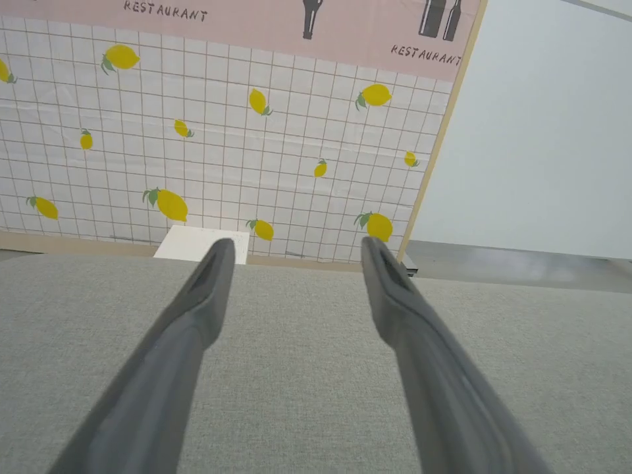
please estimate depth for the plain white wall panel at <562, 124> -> About 1082 millimetres.
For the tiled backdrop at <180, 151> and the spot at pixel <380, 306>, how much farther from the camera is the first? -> About 687 millimetres.
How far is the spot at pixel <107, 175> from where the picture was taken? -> About 775 millimetres.
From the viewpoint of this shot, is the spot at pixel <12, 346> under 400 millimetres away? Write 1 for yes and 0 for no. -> 1
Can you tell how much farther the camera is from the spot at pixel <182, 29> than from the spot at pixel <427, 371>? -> About 577 millimetres.
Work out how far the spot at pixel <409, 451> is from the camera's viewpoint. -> About 231 millimetres.
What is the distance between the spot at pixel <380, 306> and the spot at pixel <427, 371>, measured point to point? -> About 22 millimetres.
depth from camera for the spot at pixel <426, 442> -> About 62 millimetres.
